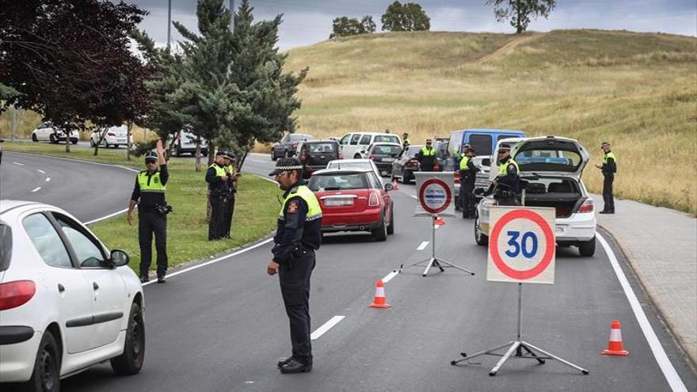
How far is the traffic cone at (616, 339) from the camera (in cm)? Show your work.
Endpoints: (615, 319), (615, 355)
Real size ~ 34.7 cm
Size in pixels = 355 - 319 = 36 px
Focal length ~ 1220 px
Depth = focal length * real size / size in pixels = 1220 * 34.7 / 36 = 1175.9 cm
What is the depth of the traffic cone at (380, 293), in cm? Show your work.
Endpoints: (379, 279), (379, 308)
Real size ~ 35.9 cm
Size in pixels = 308 - 279 = 29 px
Depth = focal length * real size / size in pixels = 1220 * 35.9 / 29 = 1510.3 cm
